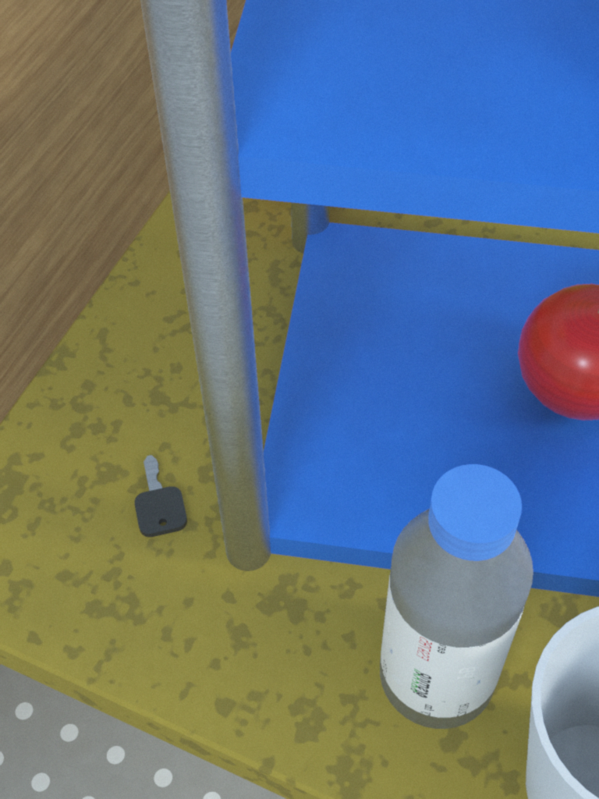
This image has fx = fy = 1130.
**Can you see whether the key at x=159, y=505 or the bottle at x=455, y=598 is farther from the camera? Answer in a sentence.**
In terms of distance to the camera, between the key at x=159, y=505 and the bottle at x=455, y=598 the larger belongs to the key.

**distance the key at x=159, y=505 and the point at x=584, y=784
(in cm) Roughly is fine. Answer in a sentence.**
The estimated distance from the point at x=584, y=784 to the key at x=159, y=505 is 23 centimeters.

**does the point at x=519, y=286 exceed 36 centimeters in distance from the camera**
yes

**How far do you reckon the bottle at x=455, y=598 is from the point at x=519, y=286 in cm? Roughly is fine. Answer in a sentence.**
As the crow flies, the bottle at x=455, y=598 to the point at x=519, y=286 is 26 centimeters.

